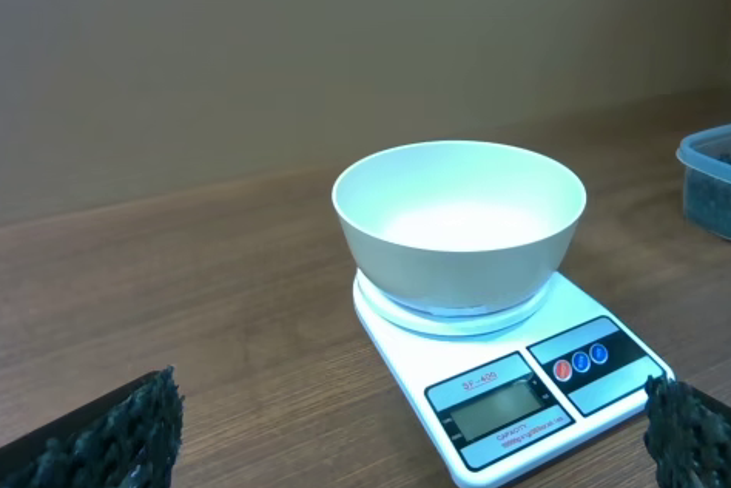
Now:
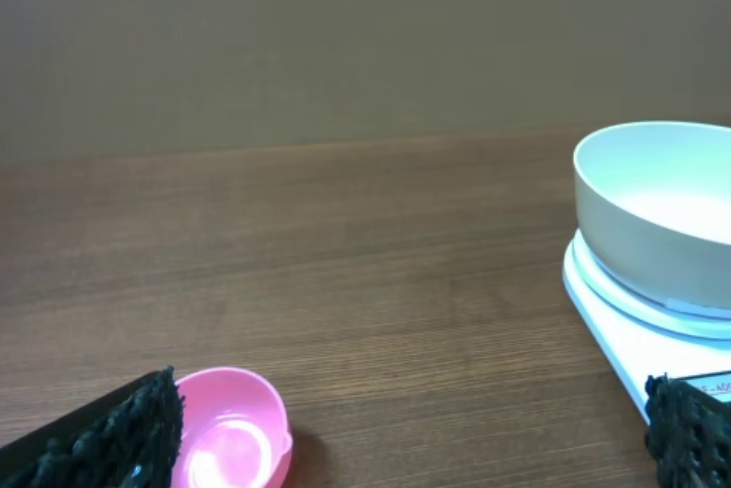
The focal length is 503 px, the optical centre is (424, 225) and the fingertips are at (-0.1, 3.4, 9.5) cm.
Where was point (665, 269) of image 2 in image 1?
[417, 282]
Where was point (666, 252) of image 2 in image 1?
[417, 268]
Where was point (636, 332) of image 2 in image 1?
[414, 343]
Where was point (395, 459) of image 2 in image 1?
out of view
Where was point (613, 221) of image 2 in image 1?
[371, 249]
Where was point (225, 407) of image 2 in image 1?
out of view
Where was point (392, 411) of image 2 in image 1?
[175, 483]
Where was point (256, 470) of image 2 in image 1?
out of view
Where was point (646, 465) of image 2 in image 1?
[428, 468]
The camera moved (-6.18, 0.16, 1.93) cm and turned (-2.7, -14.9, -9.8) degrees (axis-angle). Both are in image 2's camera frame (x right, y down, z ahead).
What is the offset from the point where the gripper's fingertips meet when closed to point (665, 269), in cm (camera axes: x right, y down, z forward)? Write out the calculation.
In image 1: (417, 282)
Lens distortion: small
Without the rotation = (417, 282) rotated by (2.7, 14.9, 9.8) degrees = (542, 269)
Shift in x = 542 - 665 = -123 px
Pixels from centre = 542 - 424 = 118 px
Depth = (focal length × move right - pixels from centre × move ahead) / shift = (503 × (-6.18) - 118 × 1.93) / (-123) = (-3108.54 - 227.74) / (-123) = -3336.28 / (-123) = 27.1 cm
Right of the camera = (x - centre x) × depth / focal length = (665 - 424) × 27.1 / 503 = 13.0 cm
Down from the camera = (y - centre y) × depth / focal length = (269 - 225) × 27.1 / 503 = 2.4 cm
From the fingertips = (right, down, depth) - fingertips = (13.0, 2.4, 27.1) - (-0.1, 3.4, 9.5) = (13.1, -1.0, 17.6) cm
Is that point where the fingertips would close? no
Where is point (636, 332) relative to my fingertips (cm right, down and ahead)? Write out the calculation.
In image 1: (414, 343)
Lens distortion: small
Without the rotation = (414, 343) rotated by (2.7, 14.9, 9.8) degrees = (527, 329)
Shift in x = 527 - 636 = -109 px
Pixels from centre = 527 - 424 = 103 px
Depth = (focal length × move right - pixels from centre × move ahead) / shift = (503 × (-6.18) - 103 × 1.93) / (-109) = (-3108.54 - 198.79) / (-109) = -3307.33 / (-109) = 30.3 cm
Right of the camera = (x - centre x) × depth / focal length = (636 - 424) × 30.3 / 503 = 12.8 cm
Down from the camera = (y - centre y) × depth / focal length = (332 - 225) × 30.3 / 503 = 6.4 cm
From the fingertips = (right, down, depth) - fingertips = (12.8, 6.4, 30.3) - (-0.1, 3.4, 9.5) = (12.9, 3.0, 20.8) cm
Is that point where the fingertips would close? no
